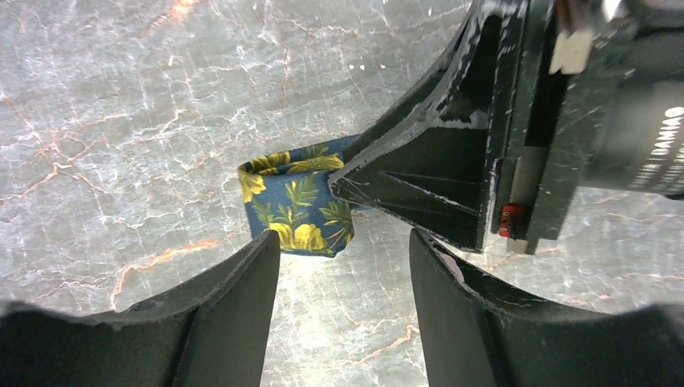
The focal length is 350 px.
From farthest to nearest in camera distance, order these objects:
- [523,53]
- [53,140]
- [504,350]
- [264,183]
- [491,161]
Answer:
[53,140]
[264,183]
[491,161]
[523,53]
[504,350]

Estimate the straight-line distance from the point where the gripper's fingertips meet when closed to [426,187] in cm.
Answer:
4.2

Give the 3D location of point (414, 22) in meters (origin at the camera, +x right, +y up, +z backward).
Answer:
(0.044, 0.113, -0.228)

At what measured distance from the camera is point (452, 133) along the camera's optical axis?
0.125m

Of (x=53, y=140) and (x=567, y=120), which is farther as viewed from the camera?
(x=53, y=140)

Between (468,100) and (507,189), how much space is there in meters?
0.040

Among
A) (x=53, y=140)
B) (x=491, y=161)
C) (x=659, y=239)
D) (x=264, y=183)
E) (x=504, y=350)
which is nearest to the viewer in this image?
(x=504, y=350)

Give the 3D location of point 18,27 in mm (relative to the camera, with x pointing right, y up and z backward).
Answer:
(-241, 123, -255)

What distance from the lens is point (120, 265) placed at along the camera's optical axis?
0.862 ft

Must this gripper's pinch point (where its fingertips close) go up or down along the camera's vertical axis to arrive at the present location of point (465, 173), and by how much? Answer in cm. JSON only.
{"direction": "up", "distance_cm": 2.7}

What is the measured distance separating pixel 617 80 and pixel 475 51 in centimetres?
3.3

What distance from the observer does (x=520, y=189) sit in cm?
12.5

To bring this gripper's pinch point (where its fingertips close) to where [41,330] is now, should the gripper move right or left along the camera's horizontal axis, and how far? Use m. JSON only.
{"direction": "left", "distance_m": 0.031}

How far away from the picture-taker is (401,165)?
14.6cm

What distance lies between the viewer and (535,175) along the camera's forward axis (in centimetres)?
11.8

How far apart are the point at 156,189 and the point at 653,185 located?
0.278 metres

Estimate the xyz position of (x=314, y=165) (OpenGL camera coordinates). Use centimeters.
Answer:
(-2.1, 1.8, -22.1)

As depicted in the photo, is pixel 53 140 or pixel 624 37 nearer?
pixel 624 37

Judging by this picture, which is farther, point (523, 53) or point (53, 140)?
point (53, 140)

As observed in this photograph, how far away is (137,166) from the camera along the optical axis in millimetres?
255

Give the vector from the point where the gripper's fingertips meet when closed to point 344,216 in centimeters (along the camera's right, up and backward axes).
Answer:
(0.0, 0.7, -4.2)

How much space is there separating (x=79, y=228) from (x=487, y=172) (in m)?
0.293

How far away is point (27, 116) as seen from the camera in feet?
0.853

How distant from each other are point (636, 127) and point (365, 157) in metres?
0.092

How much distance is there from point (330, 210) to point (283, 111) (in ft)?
0.304

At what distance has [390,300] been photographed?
0.803 feet

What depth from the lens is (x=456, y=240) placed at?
15.3cm
